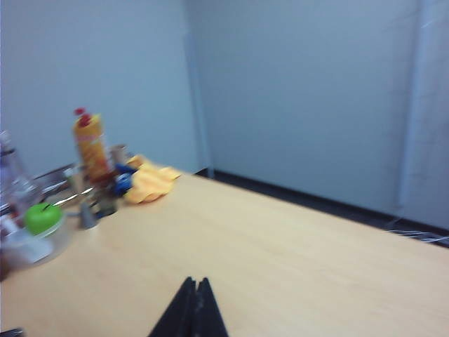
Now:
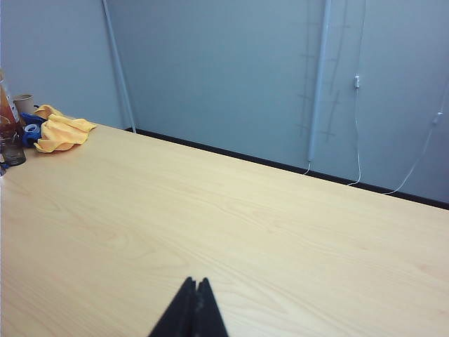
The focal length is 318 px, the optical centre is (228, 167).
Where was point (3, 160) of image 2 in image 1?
[98, 210]
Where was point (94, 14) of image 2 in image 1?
[179, 65]
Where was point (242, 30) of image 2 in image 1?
[321, 71]
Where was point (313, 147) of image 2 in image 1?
[404, 192]
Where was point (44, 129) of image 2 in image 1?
[134, 179]
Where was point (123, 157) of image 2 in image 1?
[205, 209]
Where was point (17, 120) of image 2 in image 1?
[111, 170]
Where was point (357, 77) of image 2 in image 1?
out of view
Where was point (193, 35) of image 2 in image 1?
[270, 79]
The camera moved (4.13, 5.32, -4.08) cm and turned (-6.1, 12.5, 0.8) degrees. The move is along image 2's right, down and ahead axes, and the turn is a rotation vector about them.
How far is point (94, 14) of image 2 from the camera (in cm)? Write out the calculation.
Same point in image 1: (179, 65)
Lens distortion: small
Without the rotation = (179, 65) rotated by (6.1, -12.5, -0.8) degrees = (98, 20)
Parallax in y = 20 - 14 = 6 px, too small to triangulate
Depth by eye ≈ 239.3 cm
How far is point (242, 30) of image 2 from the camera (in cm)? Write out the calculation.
Same point in image 1: (321, 71)
Lens distortion: small
Without the rotation = (321, 71) rotated by (6.1, -12.5, -0.8) degrees = (250, 36)
Parallax in x = 250 - 242 = 8 px, too small to triangulate
Depth by eye ≈ 203.2 cm
